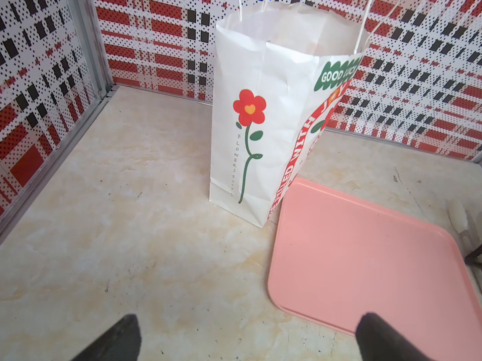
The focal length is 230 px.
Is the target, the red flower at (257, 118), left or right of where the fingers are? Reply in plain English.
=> In this image, the red flower at (257, 118) sits on the gripper's right.
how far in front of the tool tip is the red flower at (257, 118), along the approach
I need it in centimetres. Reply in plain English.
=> The approach-axis offset between the TCP and the red flower at (257, 118) is 21.6 cm.
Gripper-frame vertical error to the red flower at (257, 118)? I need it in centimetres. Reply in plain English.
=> The gripper's vertical error to the red flower at (257, 118), expressed in its own frame, is 4.8 cm up.
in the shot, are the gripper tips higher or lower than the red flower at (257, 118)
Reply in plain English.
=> The gripper tips are lower in the shot.
